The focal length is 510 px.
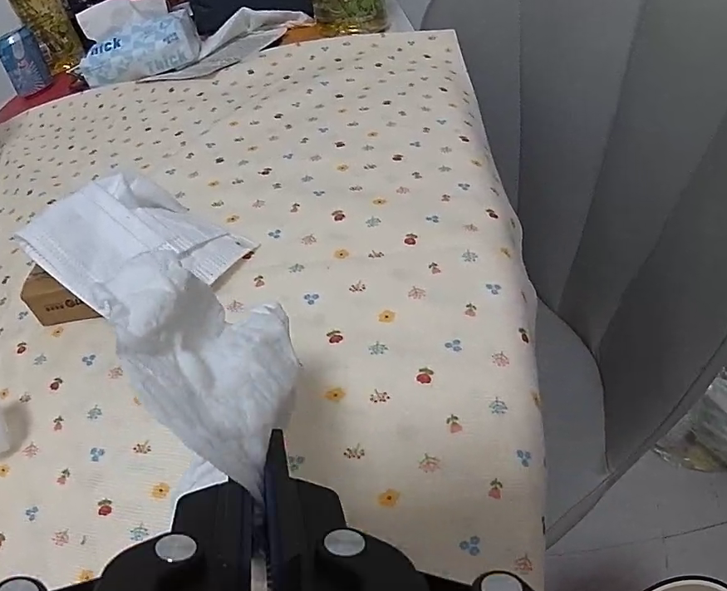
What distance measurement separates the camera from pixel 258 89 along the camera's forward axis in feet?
1.48

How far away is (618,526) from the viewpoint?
80.6 cm

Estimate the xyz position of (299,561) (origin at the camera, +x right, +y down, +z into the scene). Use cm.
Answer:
(-0.9, 4.4, 7.6)

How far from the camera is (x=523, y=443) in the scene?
188 millimetres

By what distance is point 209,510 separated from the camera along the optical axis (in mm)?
88

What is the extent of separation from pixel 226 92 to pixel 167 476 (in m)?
0.39

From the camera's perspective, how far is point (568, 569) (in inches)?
30.20

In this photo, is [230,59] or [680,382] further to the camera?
[230,59]

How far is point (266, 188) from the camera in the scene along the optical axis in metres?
0.32

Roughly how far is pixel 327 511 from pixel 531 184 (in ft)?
1.84

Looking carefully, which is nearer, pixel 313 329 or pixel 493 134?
pixel 313 329

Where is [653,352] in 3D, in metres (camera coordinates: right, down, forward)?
(0.282, 0.049, 0.430)

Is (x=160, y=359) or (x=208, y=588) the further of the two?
(x=160, y=359)

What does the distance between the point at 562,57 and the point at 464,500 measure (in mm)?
490

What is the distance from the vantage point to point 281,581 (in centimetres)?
7.2

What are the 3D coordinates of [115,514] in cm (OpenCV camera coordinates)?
(-9.5, 8.8, 17.2)

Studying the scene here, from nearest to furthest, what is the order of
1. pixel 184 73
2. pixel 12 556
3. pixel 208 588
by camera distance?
pixel 208 588, pixel 12 556, pixel 184 73

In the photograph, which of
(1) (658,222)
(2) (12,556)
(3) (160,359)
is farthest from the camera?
(1) (658,222)

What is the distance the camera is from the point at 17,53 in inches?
22.47

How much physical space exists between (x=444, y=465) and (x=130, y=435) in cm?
13.3

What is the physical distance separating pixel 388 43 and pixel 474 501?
0.46 metres

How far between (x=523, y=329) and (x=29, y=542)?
9.37 inches

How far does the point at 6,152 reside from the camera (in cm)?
46.1
